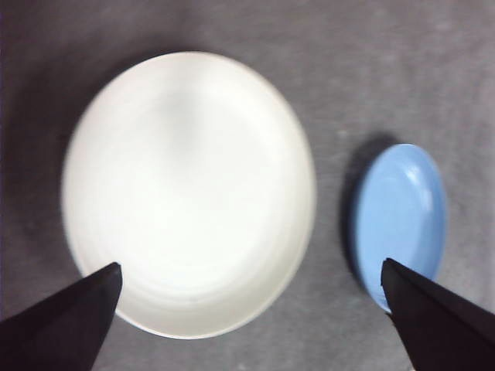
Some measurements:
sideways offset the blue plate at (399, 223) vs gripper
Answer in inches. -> right: 7.1
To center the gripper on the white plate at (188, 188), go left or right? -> left
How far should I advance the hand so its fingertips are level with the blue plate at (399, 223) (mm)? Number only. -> 290
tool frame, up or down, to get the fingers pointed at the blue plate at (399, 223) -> down
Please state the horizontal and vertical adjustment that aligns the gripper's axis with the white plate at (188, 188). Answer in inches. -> left: 2.0 and down: 1.0
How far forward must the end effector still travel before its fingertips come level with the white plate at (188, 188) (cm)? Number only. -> 14.5
